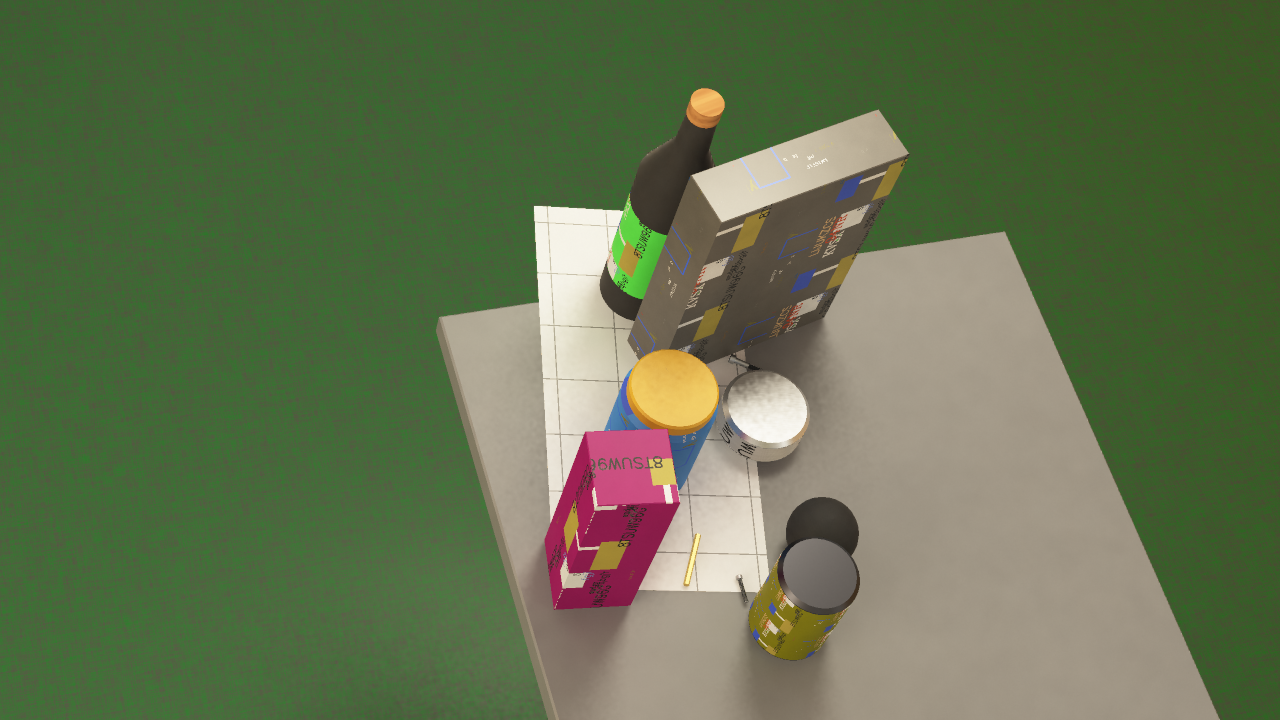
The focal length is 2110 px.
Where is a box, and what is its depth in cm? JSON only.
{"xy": [611, 518], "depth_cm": 172.6}
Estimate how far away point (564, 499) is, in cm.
182.0
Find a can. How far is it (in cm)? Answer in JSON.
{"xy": [762, 415], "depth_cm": 198.2}
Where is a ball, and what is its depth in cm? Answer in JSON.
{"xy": [824, 522], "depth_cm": 190.2}
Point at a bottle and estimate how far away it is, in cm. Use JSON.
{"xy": [657, 204], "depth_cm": 189.1}
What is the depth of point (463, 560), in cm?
270.7
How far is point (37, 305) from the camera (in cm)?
276.9
